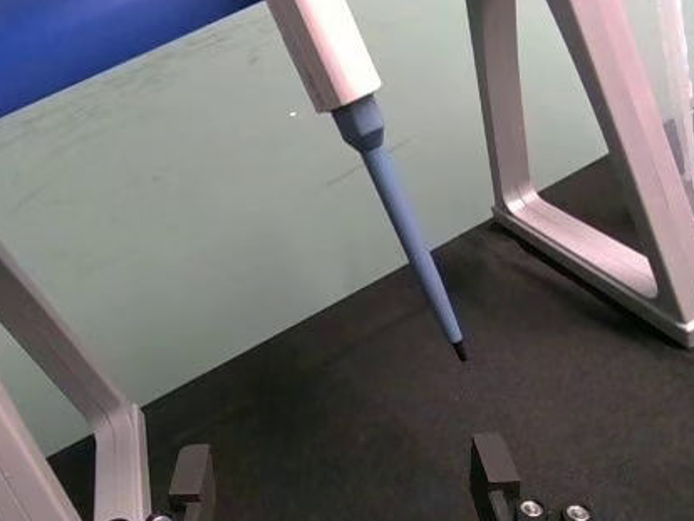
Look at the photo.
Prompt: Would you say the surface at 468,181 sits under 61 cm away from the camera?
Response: no

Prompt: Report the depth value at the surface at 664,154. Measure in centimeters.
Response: 28.0 cm

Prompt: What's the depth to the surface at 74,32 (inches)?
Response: 9.0 in

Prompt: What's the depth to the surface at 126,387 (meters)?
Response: 0.717 m

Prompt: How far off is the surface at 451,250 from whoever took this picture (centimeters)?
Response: 43.3 cm

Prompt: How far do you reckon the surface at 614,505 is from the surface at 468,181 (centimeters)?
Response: 55.7 cm

